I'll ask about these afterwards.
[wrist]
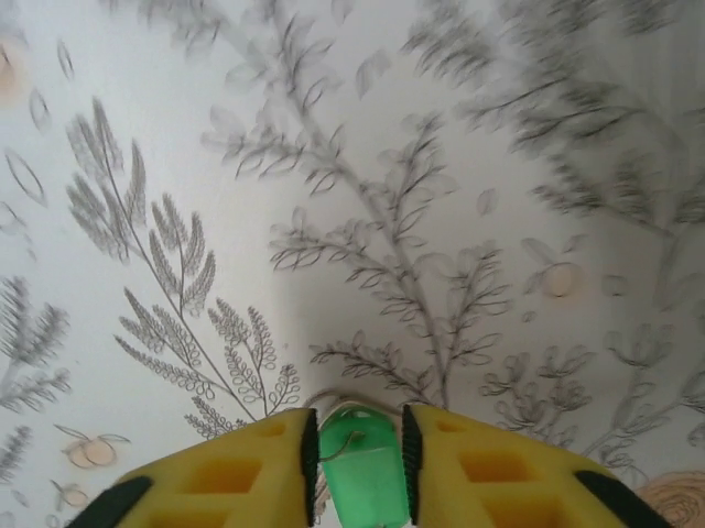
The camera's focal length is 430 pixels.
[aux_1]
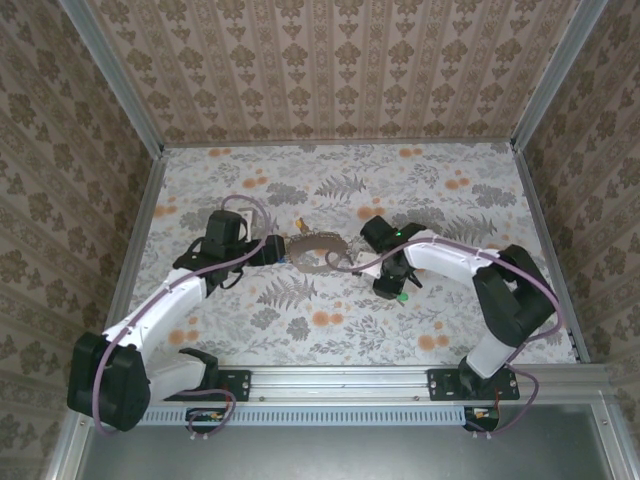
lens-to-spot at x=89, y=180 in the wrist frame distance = 9.2 cm
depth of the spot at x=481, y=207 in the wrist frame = 9.6 cm
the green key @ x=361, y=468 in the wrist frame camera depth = 11.7 cm
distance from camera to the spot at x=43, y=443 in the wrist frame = 11.9 cm
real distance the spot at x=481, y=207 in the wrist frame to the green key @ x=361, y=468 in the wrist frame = 7.7 cm
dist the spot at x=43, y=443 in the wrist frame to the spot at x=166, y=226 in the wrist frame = 7.7 cm
